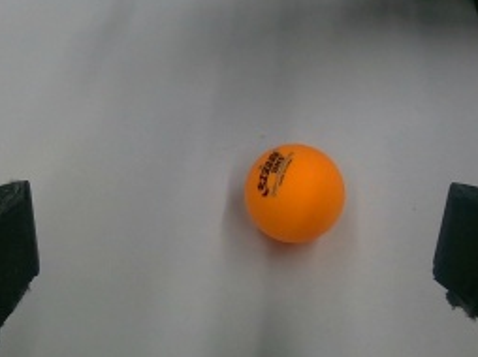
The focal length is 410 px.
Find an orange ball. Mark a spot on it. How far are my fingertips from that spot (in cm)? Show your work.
Where the fingertips would meet: pixel (234, 196), depth ~ 11.4 cm
Orange ball: pixel (294, 192), depth ~ 15.3 cm
Ahead = object depth - fingertip depth = 15.3 - 11.4 = 3.9 cm
Right of the fingertips ~ 2.6 cm
Down from the fingertips ~ 0.1 cm
Total distance = sqrt(ahead**2 + right**2 + down**2) = sqrt(3.9**2 + 2.6**2 + 0.1**2) = 4.7 cm
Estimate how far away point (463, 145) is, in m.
0.198
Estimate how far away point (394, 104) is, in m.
0.216
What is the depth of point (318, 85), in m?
0.227
